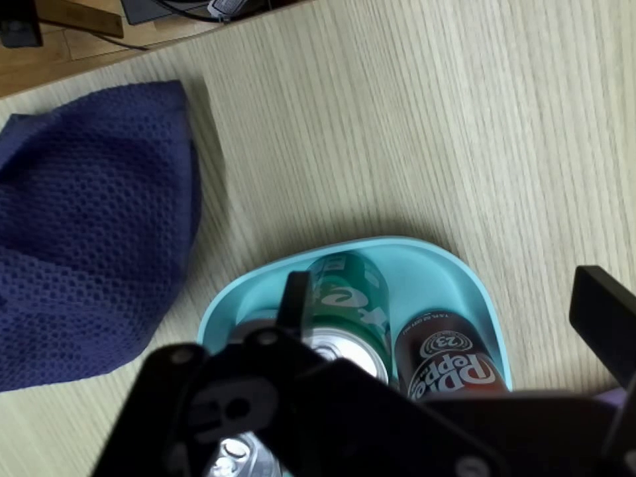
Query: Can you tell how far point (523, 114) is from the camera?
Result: 27.8 centimeters.
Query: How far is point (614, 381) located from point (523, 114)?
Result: 19.9 centimeters.
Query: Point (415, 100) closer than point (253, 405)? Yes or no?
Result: No.
